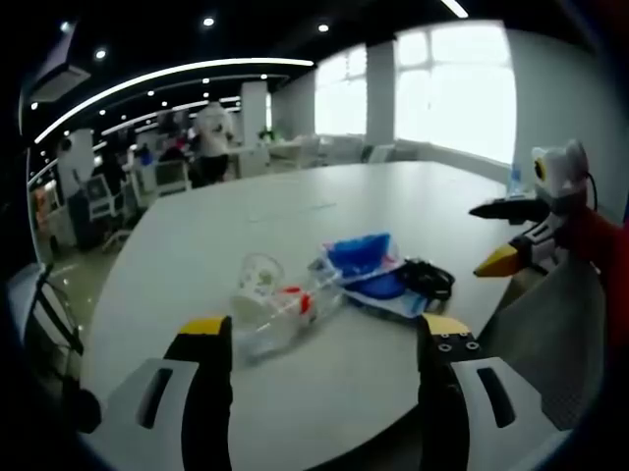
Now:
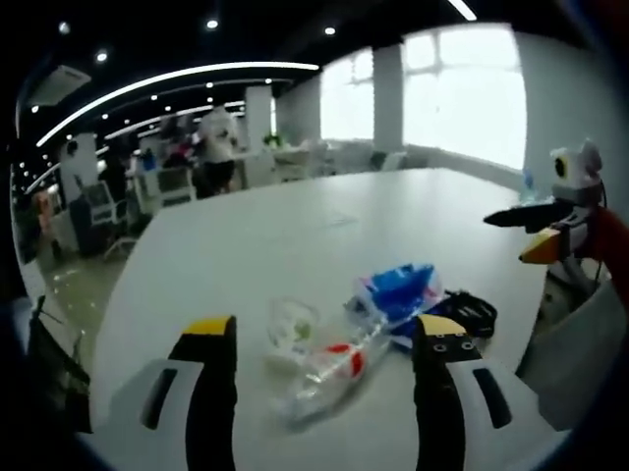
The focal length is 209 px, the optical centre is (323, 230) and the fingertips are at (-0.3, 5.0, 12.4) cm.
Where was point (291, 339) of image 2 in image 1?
[254, 282]
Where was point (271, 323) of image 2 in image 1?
[241, 273]
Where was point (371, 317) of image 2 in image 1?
[326, 270]
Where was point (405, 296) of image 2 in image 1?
[362, 259]
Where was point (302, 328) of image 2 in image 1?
[265, 276]
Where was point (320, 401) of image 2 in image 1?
[276, 339]
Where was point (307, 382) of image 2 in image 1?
[265, 320]
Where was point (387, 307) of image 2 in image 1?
[343, 266]
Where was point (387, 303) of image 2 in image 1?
[343, 262]
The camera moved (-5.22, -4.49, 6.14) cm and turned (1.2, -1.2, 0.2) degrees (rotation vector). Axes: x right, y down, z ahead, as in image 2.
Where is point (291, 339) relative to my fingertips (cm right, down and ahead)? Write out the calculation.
Match in image 1: (254, 282)
Lens distortion: too large to triangulate
Estimated depth ≈ 21.5 cm
Right of the camera ≈ -3.6 cm
Down from the camera ≈ 12.5 cm
Offset = (right, down, depth) - fingertips = (-3.6, 12.5, 21.5) - (-0.3, 5.0, 12.4) = (-3.3, 7.5, 9.1) cm
Would the fingertips close on that exact spot? no
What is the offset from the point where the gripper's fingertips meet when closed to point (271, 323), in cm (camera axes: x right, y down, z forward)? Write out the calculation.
Match in image 1: (241, 273)
Lens distortion: too large to triangulate
Estimated depth ≈ 23.7 cm
Right of the camera ≈ -6.4 cm
Down from the camera ≈ 11.6 cm
Offset = (right, down, depth) - fingertips = (-6.4, 11.6, 23.7) - (-0.3, 5.0, 12.4) = (-6.1, 6.6, 11.3) cm
Would the fingertips close on that exact spot? no
